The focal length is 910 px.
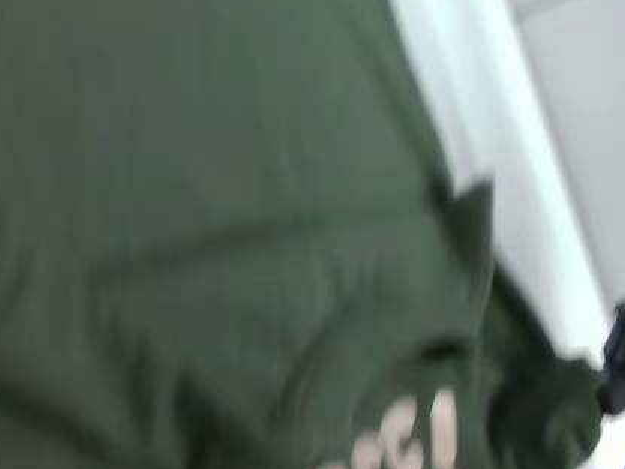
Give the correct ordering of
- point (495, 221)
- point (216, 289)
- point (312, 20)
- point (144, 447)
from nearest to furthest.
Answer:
point (144, 447)
point (216, 289)
point (312, 20)
point (495, 221)

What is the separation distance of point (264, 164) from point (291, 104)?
0.054 metres

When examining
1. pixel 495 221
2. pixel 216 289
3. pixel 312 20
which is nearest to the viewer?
pixel 216 289

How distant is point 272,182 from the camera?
413 millimetres

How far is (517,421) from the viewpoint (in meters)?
0.581

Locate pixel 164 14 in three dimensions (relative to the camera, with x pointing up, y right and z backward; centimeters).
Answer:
(9.1, -6.1, -37.4)

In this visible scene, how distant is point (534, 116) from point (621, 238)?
0.143 m

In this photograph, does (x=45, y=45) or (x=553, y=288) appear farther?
(x=553, y=288)

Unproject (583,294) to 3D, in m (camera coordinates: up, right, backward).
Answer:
(-0.055, 0.246, -0.861)

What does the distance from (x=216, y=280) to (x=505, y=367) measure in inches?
12.62

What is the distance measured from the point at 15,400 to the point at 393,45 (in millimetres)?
411

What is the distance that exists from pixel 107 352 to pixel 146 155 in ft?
0.270

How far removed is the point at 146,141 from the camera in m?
0.337

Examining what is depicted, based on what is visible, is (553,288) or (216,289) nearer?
(216,289)

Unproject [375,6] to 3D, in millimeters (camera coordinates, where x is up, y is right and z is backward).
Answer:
(145, 40, -587)

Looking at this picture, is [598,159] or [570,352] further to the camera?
[598,159]

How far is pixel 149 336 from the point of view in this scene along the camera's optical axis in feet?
1.008

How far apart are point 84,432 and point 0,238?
63mm

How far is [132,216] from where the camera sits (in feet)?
1.040

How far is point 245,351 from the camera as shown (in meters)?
0.356

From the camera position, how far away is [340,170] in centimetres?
47.8

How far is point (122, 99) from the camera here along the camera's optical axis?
332mm

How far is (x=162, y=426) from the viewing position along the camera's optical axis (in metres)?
0.299
